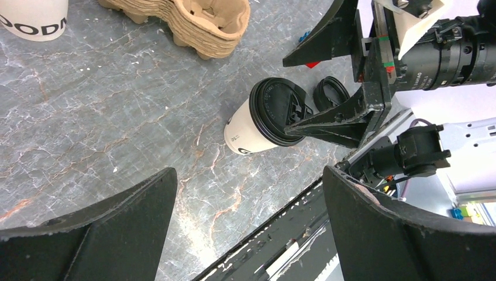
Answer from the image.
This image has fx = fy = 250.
1. How far should you strafe to line up with the black lid near 278,108? Answer in cm. Number only. Positive means left.
-3
2. Can you tell how far the black lid near 278,108 is from the camera? Answer in cm. Number only.
30
3. How far are the tips of the gripper jaws from the white paper cup near 254,130? Answer in cm. Number only.
16
